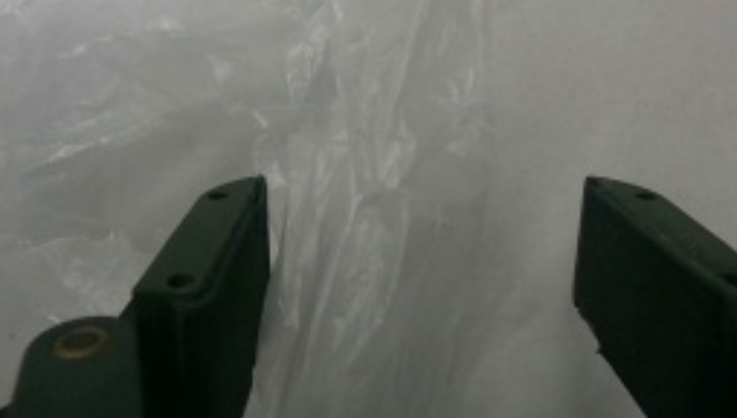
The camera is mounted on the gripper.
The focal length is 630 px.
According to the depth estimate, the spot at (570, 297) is 12 centimeters from the camera.
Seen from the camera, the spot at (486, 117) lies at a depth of 12 centimeters.
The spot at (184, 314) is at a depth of 7 centimeters.
